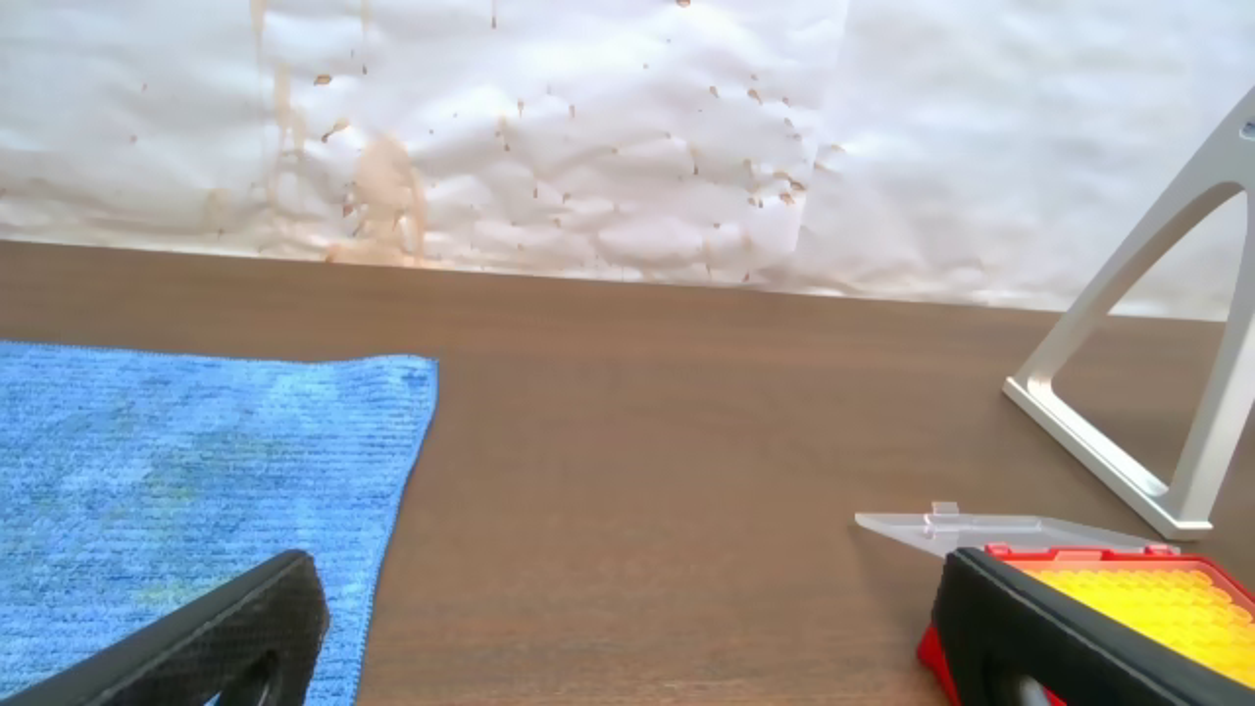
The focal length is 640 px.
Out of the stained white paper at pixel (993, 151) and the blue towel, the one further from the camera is the stained white paper.
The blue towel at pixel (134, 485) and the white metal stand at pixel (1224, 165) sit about 62 cm from each other.
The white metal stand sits 36 cm from the camera.
